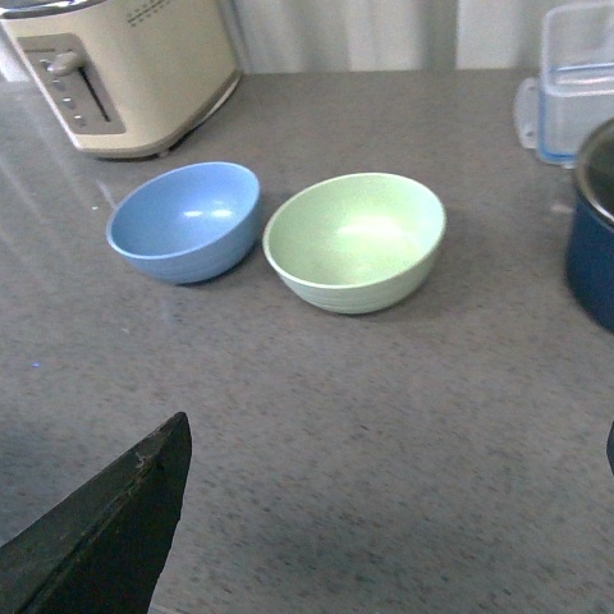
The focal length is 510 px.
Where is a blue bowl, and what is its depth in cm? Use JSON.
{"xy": [186, 227], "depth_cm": 47.8}
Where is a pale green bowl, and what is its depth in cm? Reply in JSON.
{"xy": [353, 242], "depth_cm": 42.5}
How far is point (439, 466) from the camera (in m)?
0.292
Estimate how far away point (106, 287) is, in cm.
46.0
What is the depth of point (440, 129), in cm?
54.8
